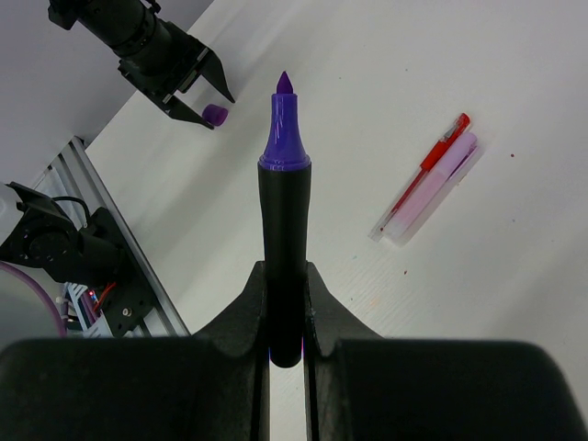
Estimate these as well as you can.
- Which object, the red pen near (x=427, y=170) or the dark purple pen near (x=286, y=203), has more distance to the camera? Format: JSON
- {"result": "red pen"}
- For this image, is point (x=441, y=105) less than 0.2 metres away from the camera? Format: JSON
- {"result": false}
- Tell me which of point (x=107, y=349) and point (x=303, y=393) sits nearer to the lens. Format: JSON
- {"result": "point (x=107, y=349)"}
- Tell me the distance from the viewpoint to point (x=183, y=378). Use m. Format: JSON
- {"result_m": 0.035}
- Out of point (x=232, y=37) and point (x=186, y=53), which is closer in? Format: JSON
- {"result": "point (x=186, y=53)"}
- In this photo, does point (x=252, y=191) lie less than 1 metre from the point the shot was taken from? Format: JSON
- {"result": true}
